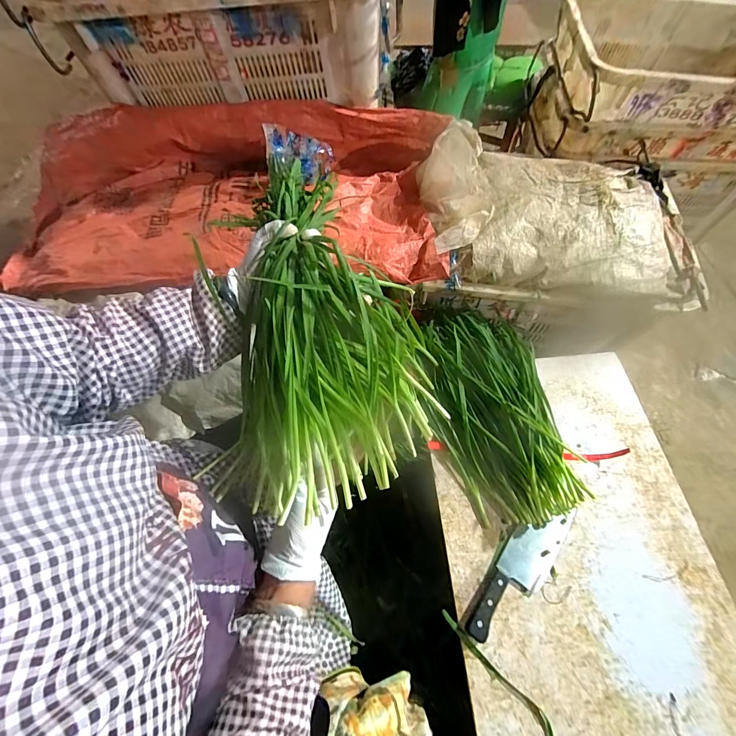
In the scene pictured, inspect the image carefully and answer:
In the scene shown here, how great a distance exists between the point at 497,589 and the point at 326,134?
97.3cm

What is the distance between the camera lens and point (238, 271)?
453 mm

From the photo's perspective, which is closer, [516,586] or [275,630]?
[275,630]

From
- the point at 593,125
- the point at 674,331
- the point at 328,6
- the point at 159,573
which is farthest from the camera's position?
the point at 674,331

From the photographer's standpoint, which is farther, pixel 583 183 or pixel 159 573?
pixel 583 183

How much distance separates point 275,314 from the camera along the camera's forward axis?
40.3 cm

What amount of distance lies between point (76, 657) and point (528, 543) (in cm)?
56.5

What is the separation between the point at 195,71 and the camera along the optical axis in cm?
73.3

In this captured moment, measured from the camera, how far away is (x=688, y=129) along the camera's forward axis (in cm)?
89.5

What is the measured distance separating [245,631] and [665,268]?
3.069 feet

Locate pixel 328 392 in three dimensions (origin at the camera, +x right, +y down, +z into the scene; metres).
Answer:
(-0.046, 0.029, 0.414)

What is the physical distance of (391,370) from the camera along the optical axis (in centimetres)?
43.6

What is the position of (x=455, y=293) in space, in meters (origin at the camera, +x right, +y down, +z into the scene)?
(0.186, -0.157, 0.755)

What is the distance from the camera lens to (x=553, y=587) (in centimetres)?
53.6

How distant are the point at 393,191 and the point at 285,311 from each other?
0.564 meters

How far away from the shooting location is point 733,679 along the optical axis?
475 mm

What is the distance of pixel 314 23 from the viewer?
0.653 meters

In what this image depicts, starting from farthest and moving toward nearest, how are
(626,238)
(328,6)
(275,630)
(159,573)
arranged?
(626,238) > (328,6) > (275,630) > (159,573)

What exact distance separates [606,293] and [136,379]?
0.831m

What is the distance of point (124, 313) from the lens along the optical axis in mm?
406

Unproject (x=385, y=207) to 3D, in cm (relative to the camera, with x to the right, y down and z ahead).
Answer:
(4.0, -36.6, 81.2)

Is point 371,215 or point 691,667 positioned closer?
point 691,667

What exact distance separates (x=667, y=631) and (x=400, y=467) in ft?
1.822
